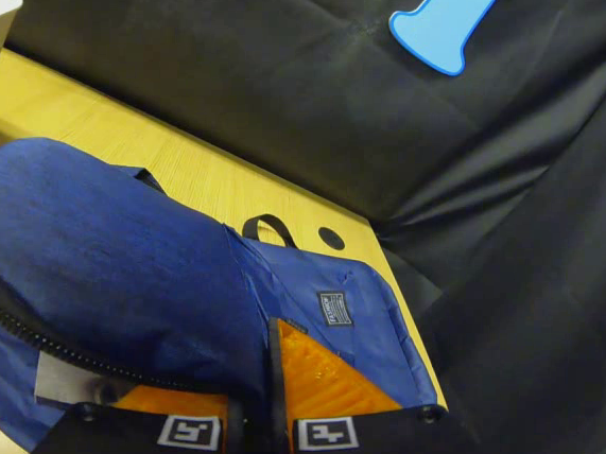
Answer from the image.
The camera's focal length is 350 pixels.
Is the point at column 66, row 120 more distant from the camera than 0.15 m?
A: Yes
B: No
A: Yes
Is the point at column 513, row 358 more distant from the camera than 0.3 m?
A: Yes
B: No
A: Yes
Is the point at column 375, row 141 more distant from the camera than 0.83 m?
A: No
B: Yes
A: No
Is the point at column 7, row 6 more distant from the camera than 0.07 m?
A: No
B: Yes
B: Yes
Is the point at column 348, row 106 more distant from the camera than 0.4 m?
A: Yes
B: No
A: Yes
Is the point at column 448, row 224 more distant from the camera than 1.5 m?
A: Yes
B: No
B: No
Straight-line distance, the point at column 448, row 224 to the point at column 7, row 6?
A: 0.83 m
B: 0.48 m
A: 0.83 m
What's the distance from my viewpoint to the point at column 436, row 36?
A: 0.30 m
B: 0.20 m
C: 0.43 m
C: 0.43 m
